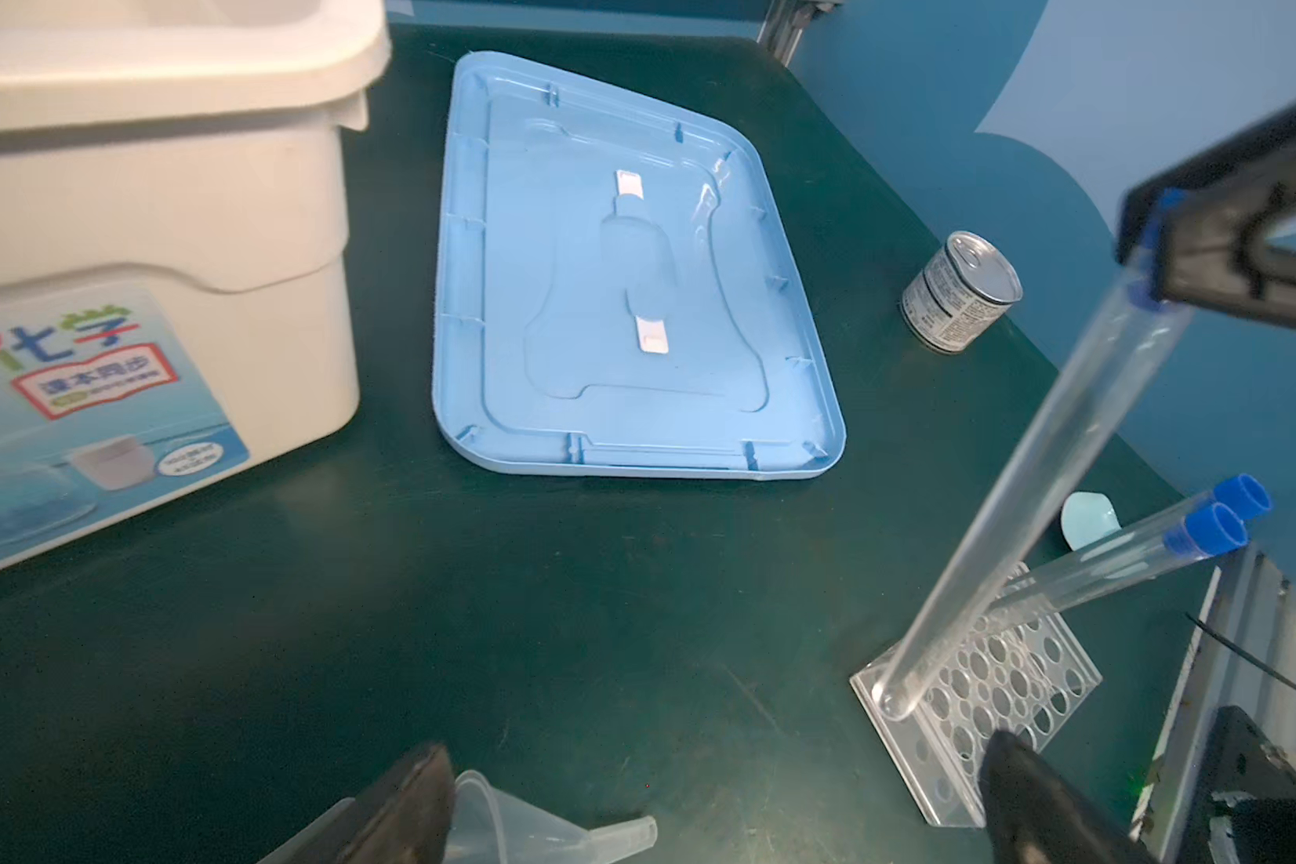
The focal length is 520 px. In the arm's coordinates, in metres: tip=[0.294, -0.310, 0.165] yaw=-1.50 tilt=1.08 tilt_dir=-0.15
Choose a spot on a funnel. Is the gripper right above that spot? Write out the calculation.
Funnel: pixel (508, 839)
Where the gripper would land: (570, 799)
Gap right in the picture ≈ -0.022 m
Gap up in the picture ≈ -0.011 m
Picture right, in the arm's axes = (cos(yaw), sin(yaw)) = (cos(-1.50), sin(-1.50)) = (0.071, -0.997)
Picture up, in the arm's axes = (-sin(yaw), cos(yaw)) = (0.997, 0.071)
Move = gap right × picture right + gap up × picture up = -0.022 × (0.071, -0.997) + (-0.011) × (0.997, 0.071) = (-0.013, 0.021) m
Target = tip + move = (0.294, -0.310) + (-0.013, 0.021) = (0.281, -0.289) m
Length of the move = √((-0.013)² + 0.021²) = 0.025 m
Lined up (within 0.02 m)? 0.025 ≥ 0.02, so no
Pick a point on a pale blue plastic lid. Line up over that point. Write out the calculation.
Pale blue plastic lid: pixel (612, 224)
Where the gripper would land: (570, 799)
Gap right in the picture ≈ -0.016 m, after correcting for the viewing angle (in raw pixels, the point is right of the landing spot)
Gap up in the picture ≈ 0.322 m
Picture right, in the arm's axes = (cos(yaw), sin(yaw)) = (cos(-1.50), sin(-1.50)) = (0.071, -0.997)
Picture up, in the arm's axes = (-sin(yaw), cos(yaw)) = (0.997, 0.071)
Move = gap right × picture right + gap up × picture up = -0.016 × (0.071, -0.997) + 0.322 × (0.997, 0.071) = (0.320, 0.039) m
Target = tip + move = (0.294, -0.310) + (0.320, 0.039) = (0.614, -0.271) m
Length of the move = √(0.320² + 0.039²) = 0.322 m
Lined up already (within 0.02 m)? 0.322 ≥ 0.02, so no
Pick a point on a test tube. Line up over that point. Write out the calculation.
Test tube: pixel (1135, 329)
Where the gripper would land: (570, 799)
Gap right in the picture ≈ 0.072 m
Gap up in the picture ≈ 0.071 m
Picture right, in the arm's axes = (cos(yaw), sin(yaw)) = (cos(-1.50), sin(-1.50)) = (0.071, -0.997)
Picture up, in the arm's axes = (-sin(yaw), cos(yaw)) = (0.997, 0.071)
Move = gap right × picture right + gap up × picture up = 0.072 × (0.071, -0.997) + 0.071 × (0.997, 0.071) = (0.076, -0.067) m
Target = tip + move = (0.294, -0.310) + (0.076, -0.067) = (0.370, -0.377) m
Length of the move = √(0.076² + (-0.067)²) = 0.101 m
Lined up already (within 0.02 m)? 0.101 ≥ 0.02, so no
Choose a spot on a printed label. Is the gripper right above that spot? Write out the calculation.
Printed label: pixel (100, 423)
Where the gripper would land: (570, 799)
Gap right in the picture ≈ -0.157 m
Gap up in the picture ≈ 0.086 m
Picture right, in the arm's axes = (cos(yaw), sin(yaw)) = (cos(-1.50), sin(-1.50)) = (0.071, -0.997)
Picture up, in the arm's axes = (-sin(yaw), cos(yaw)) = (0.997, 0.071)
Move = gap right × picture right + gap up × picture up = -0.157 × (0.071, -0.997) + 0.086 × (0.997, 0.071) = (0.075, 0.163) m
Target = tip + move = (0.294, -0.310) + (0.075, 0.163) = (0.369, -0.147) m
Length of the move = √(0.075² + 0.163²) = 0.179 m
Lined up (within 0.02 m)? 0.179 ≥ 0.02, so no
